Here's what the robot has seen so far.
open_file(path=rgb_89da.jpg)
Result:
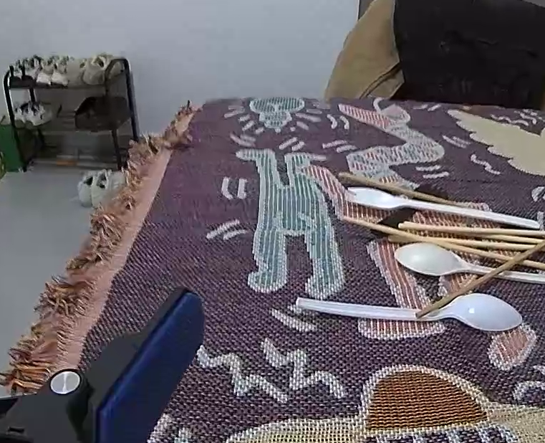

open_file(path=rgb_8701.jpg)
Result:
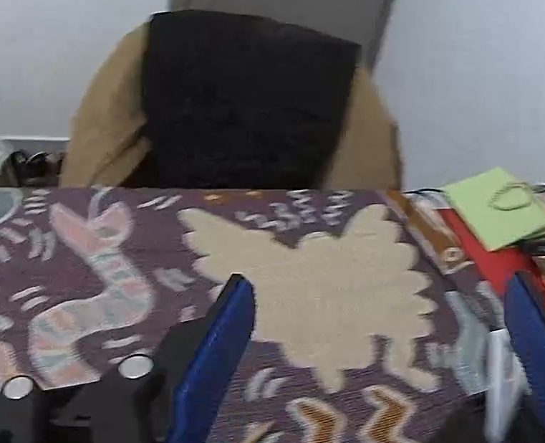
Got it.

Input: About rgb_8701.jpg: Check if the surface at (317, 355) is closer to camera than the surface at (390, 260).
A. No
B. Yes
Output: B
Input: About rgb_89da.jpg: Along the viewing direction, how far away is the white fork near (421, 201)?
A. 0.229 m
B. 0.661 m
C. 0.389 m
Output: C
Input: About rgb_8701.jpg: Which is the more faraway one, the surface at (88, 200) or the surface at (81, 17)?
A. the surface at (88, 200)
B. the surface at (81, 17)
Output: B
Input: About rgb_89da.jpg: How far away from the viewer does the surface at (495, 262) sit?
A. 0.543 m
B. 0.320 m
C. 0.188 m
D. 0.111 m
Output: B
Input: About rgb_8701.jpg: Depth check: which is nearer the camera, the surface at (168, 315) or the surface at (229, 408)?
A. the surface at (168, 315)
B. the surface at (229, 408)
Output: B
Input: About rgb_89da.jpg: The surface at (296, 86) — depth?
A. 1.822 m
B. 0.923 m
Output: A
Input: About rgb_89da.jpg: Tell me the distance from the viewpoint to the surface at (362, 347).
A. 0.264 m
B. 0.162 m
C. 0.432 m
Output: A
